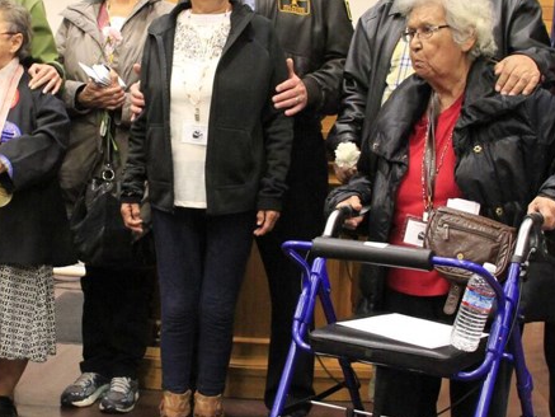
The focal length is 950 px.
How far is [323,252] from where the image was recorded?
8.04 feet

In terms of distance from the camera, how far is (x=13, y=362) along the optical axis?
10.9ft

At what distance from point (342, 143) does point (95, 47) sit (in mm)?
1092

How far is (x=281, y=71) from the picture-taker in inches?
125

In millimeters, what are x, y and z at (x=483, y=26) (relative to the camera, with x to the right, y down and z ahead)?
(566, -507, 2693)

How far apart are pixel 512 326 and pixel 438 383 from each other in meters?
0.52

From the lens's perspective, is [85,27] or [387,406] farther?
[85,27]

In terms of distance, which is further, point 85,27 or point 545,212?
point 85,27

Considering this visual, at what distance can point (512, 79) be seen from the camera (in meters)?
2.70

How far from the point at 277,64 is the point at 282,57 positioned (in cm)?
4

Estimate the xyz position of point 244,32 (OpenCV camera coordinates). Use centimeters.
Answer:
(-11, -58, 311)

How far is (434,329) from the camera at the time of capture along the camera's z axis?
2544 millimetres

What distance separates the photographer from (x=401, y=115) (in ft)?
9.08

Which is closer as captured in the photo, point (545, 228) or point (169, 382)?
point (545, 228)

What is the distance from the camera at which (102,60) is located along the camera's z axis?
3568 millimetres

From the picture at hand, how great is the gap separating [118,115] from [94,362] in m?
1.01

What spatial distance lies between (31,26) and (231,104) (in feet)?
2.77

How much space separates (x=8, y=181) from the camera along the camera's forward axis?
124 inches

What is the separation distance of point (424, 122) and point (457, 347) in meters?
0.70

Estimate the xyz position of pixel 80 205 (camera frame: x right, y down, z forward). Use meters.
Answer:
(-0.72, -0.01, 3.45)

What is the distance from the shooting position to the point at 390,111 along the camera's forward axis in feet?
9.19
